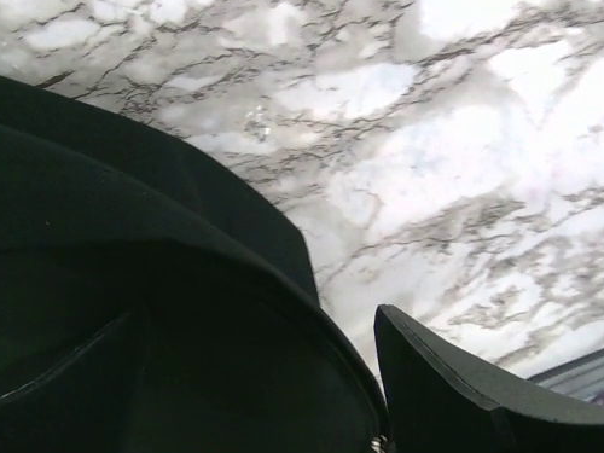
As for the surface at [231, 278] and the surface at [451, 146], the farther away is the surface at [451, 146].
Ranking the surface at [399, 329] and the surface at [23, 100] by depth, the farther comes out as the surface at [23, 100].
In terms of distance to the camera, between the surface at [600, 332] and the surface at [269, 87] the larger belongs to the surface at [600, 332].
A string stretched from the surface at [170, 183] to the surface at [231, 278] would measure sixty-seven millimetres.
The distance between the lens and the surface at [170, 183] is one hundred eighty-six millimetres.
